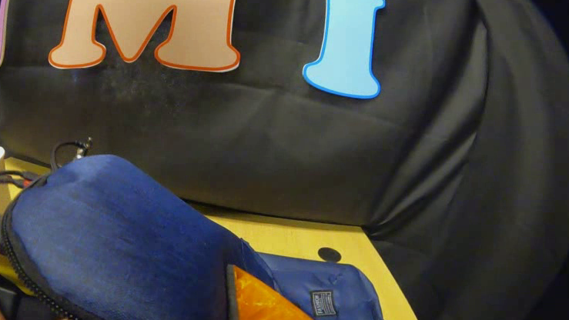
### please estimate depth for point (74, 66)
11.7 inches.

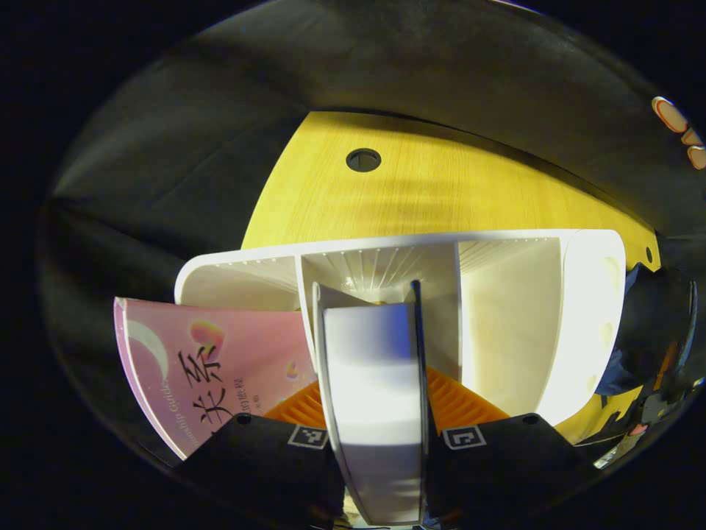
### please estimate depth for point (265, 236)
12.4 inches.

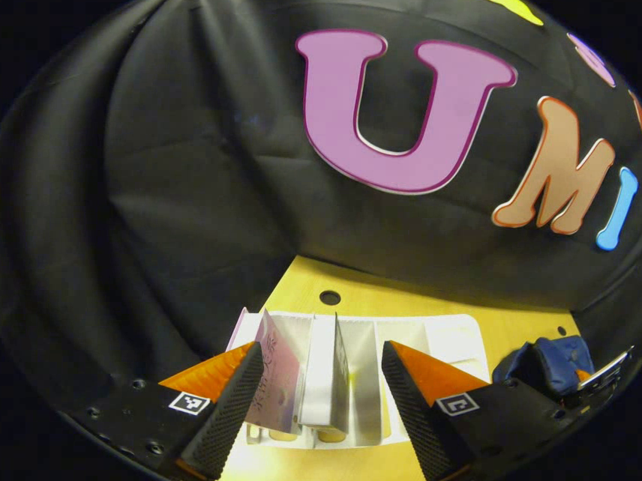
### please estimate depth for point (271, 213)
22.0 inches.

